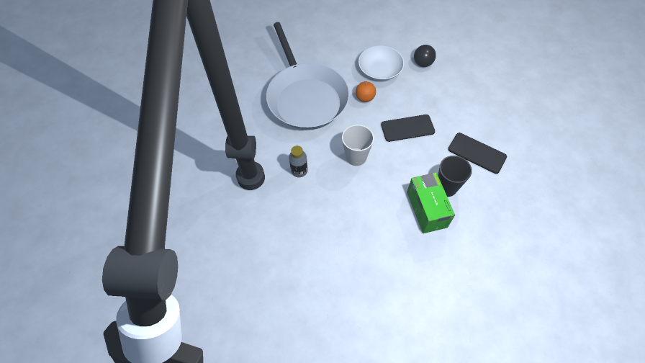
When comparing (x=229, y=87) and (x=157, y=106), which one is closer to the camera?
(x=157, y=106)

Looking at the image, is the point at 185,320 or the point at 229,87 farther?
the point at 185,320

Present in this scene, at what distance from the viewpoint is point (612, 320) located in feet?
3.140

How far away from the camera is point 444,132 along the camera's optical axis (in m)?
1.215

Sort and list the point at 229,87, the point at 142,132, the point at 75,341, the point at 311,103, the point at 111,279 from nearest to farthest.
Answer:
the point at 111,279 → the point at 142,132 → the point at 229,87 → the point at 75,341 → the point at 311,103

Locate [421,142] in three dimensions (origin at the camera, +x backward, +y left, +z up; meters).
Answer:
(-1.200, -0.277, 0.108)

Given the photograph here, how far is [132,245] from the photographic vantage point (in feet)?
1.546

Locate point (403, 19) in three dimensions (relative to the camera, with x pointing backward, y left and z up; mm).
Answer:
(-1445, -273, 544)

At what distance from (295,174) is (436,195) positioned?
367 millimetres

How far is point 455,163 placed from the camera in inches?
42.65

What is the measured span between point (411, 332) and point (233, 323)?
39.8 cm

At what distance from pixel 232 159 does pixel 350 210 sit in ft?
1.172

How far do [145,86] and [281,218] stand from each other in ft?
2.033

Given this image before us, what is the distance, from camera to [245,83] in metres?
1.318

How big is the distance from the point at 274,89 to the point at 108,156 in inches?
19.83

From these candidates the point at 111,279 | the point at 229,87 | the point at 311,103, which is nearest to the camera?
the point at 111,279

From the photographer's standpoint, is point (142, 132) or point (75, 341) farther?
point (75, 341)

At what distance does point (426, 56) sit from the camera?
1.285m

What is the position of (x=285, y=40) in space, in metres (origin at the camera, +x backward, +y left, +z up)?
(-1.320, 0.114, 0.433)

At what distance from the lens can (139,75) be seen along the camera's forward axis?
52.91 inches

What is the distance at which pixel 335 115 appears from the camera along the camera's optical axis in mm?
1240

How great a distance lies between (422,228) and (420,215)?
33mm

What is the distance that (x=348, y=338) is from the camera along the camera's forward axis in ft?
3.112
